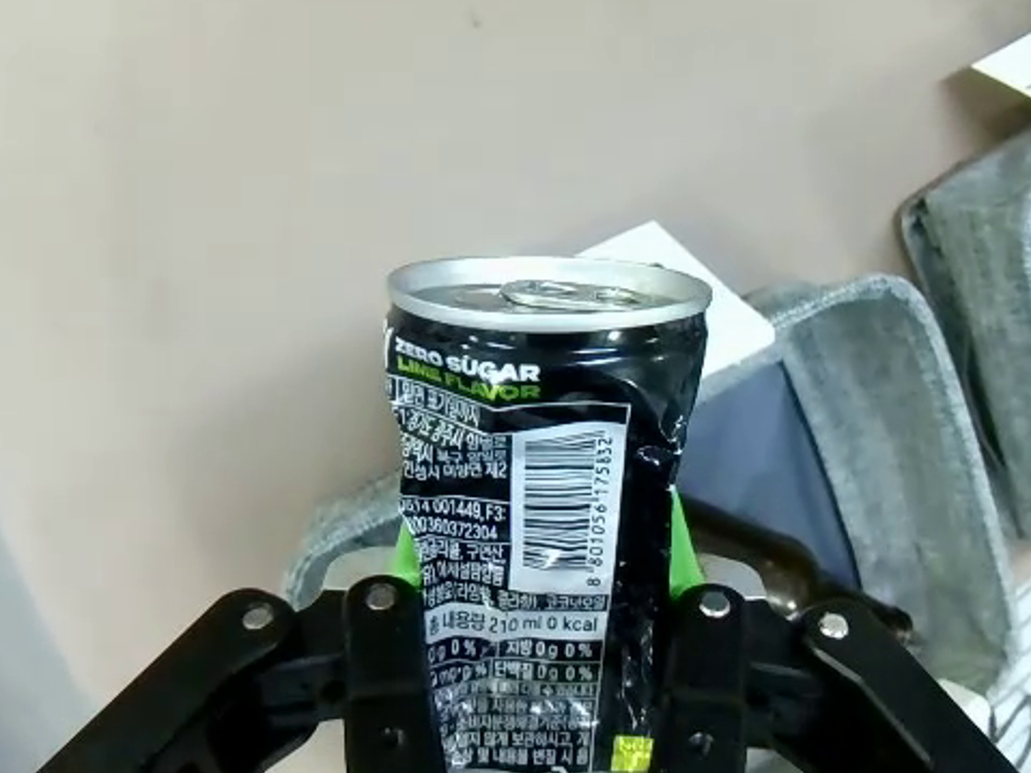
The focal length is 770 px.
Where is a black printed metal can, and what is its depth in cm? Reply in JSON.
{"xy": [541, 375], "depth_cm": 10.9}
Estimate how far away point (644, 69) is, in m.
0.336
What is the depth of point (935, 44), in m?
0.354
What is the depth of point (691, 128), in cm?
33.8
